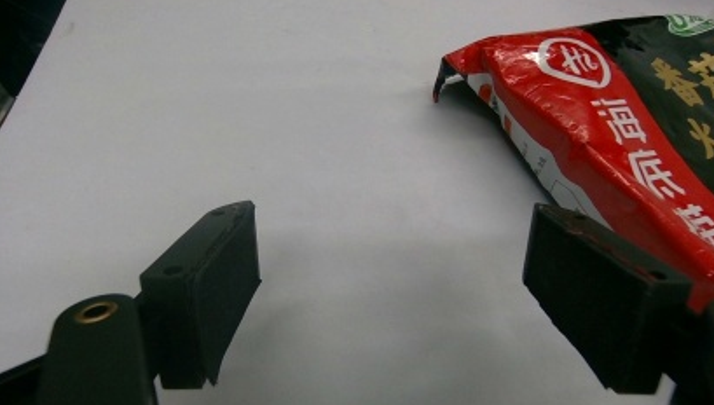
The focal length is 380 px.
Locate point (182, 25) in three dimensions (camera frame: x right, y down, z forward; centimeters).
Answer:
(-9.6, -9.7, 20.6)

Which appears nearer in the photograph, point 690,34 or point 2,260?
point 2,260

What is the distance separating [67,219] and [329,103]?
110 mm

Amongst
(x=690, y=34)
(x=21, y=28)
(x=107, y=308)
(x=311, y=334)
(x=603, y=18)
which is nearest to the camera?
(x=107, y=308)

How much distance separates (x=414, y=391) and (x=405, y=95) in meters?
0.128

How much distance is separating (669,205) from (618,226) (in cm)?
1.5

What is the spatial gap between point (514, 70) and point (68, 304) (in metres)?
0.166

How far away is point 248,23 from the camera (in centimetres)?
21.0

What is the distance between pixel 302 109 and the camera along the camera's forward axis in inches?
6.68

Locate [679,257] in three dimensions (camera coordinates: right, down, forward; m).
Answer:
(0.086, 0.015, 0.100)

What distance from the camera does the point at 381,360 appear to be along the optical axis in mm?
108

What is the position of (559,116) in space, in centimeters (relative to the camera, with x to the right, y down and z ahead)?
(6.7, -2.9, 12.5)

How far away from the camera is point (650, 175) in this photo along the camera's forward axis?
119mm

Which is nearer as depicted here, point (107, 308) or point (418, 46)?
point (107, 308)

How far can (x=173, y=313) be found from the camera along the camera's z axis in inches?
2.49

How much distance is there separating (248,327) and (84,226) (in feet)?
0.231

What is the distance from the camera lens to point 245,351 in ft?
0.354

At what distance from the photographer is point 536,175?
0.141 metres

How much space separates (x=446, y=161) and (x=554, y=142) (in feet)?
0.135

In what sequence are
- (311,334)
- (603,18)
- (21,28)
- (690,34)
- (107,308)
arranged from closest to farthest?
(107,308) < (311,334) < (690,34) < (603,18) < (21,28)

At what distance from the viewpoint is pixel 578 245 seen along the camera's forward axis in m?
0.076

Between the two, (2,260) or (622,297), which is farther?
(2,260)

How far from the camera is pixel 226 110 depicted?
16.7 centimetres
